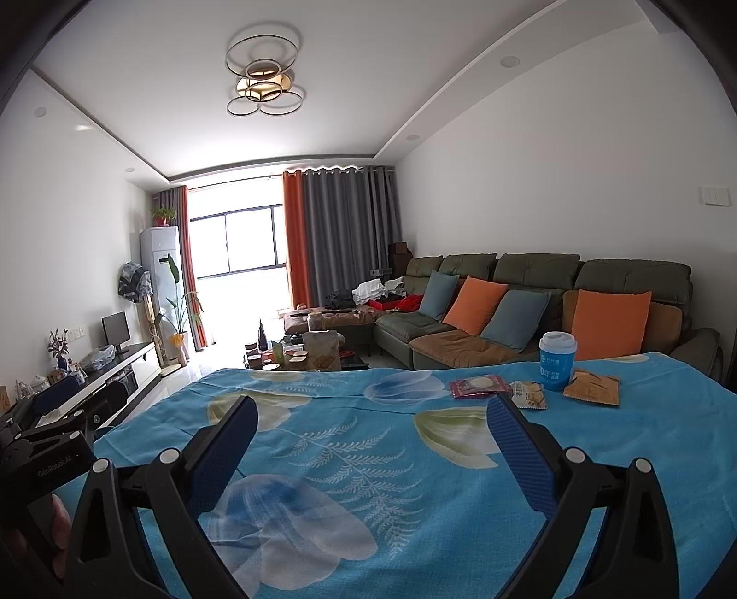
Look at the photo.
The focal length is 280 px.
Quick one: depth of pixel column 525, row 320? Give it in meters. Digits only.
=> 1.39
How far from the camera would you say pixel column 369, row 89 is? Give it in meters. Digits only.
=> 1.82
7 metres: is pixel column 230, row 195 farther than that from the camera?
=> nope
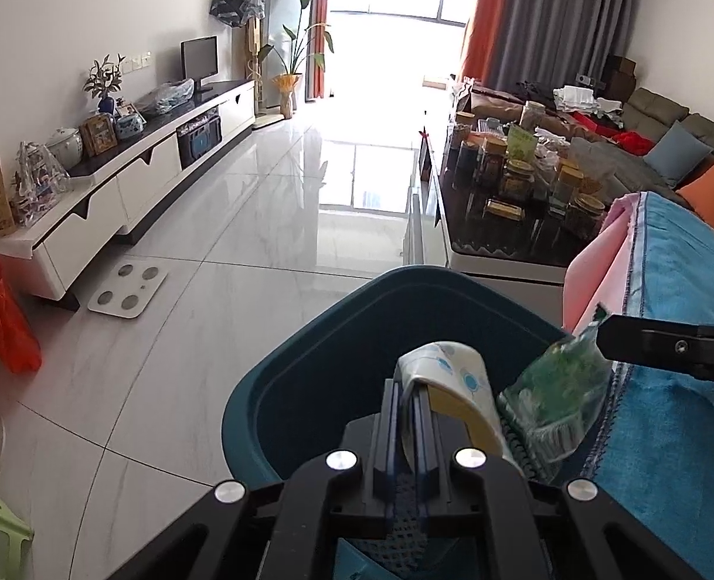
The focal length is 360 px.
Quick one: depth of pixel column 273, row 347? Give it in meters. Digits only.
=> 1.03
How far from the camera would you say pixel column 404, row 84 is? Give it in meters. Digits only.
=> 3.55
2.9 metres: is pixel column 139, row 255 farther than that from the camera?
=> nope
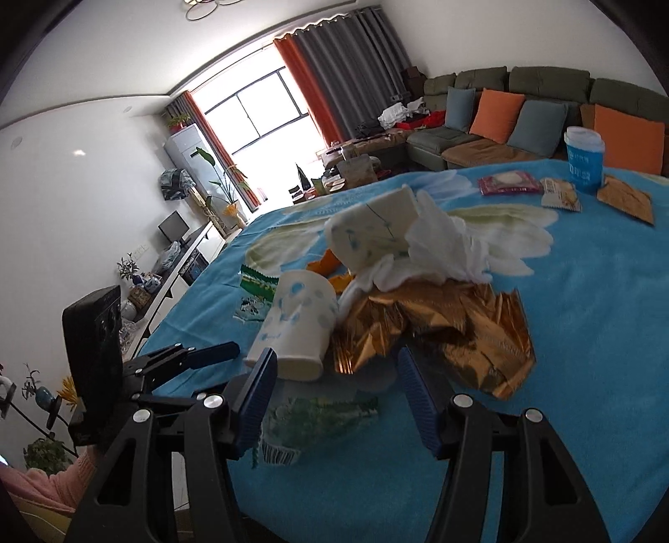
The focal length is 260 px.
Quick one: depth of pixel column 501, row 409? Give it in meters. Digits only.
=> 0.11
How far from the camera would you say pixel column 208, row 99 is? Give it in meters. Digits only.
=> 2.74
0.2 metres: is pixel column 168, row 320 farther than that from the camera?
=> yep
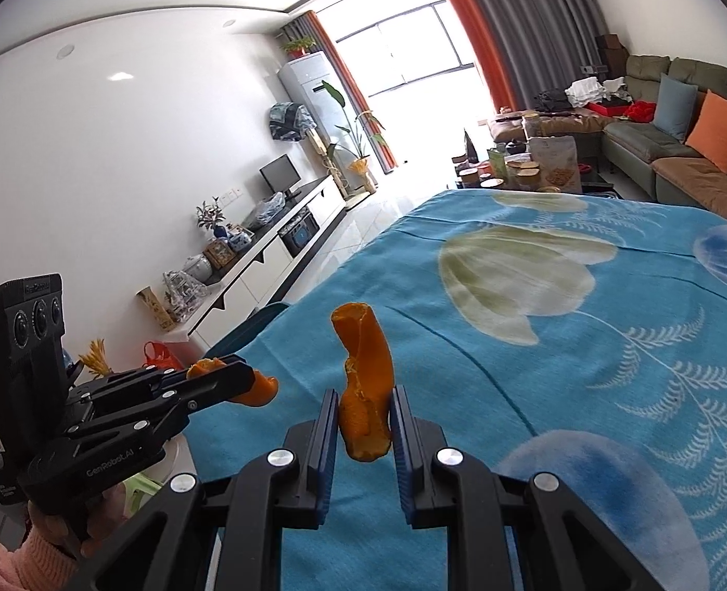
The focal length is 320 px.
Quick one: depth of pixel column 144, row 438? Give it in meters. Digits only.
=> 0.10
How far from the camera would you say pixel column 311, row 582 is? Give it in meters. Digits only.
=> 0.11
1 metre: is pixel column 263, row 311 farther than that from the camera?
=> nope
